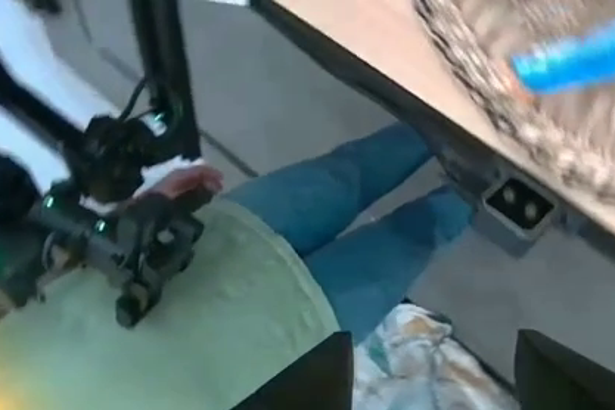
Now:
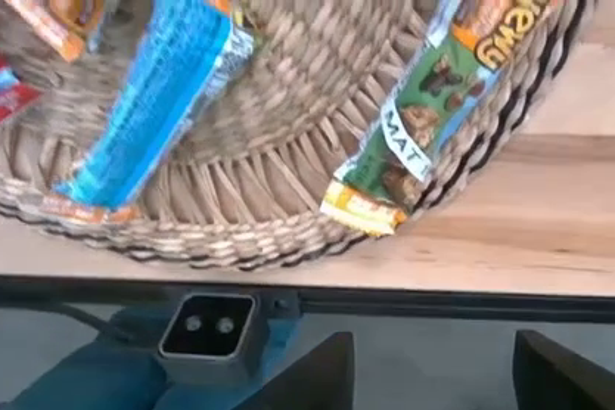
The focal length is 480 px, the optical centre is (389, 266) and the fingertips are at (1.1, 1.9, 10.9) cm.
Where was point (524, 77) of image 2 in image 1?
out of view
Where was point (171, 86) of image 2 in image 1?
out of view
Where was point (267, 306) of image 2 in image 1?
[558, 215]
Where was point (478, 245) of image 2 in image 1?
out of view
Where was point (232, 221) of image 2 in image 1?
[591, 146]
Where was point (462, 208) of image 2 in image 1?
out of view
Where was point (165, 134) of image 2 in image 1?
out of view
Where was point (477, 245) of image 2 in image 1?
out of view
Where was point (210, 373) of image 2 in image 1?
[500, 236]
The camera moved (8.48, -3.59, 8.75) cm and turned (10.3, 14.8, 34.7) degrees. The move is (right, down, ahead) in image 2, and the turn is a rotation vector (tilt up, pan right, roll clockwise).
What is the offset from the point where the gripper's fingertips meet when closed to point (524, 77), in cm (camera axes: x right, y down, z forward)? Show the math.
Match in image 1: out of view, so can't triangulate
Depth ≈ 19.5 cm
Right of the camera = (x − centre x) × depth ÷ focal length = (524 − 389) × 19.5 ÷ 480 = 5.5 cm
Down from the camera = (y − centre y) × depth ÷ focal length = (77 − 266) × 19.5 ÷ 480 = -7.7 cm
Offset = (right, down, depth) − fingertips = (5.5, -7.7, 19.5) − (1.1, 1.9, 10.9) = (4.4, -9.6, 8.6) cm
Is that point where the fingertips would close? no
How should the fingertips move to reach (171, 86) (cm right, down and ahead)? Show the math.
Match in image 1: out of view, so can't triangulate
Depth ≈ 18.0 cm
Right of the camera = (x − centre x) × depth ÷ focal length = (171 − 389) × 18.0 ÷ 480 = -8.2 cm
Down from the camera = (y − centre y) × depth ÷ focal length = (86 − 266) × 18.0 ÷ 480 = -6.8 cm
Offset = (right, down, depth) − fingertips = (-8.2, -6.8, 18.0) − (1.1, 1.9, 10.9) = (-9.3, -8.7, 7.1) cm
Is that point where the fingertips would close? no
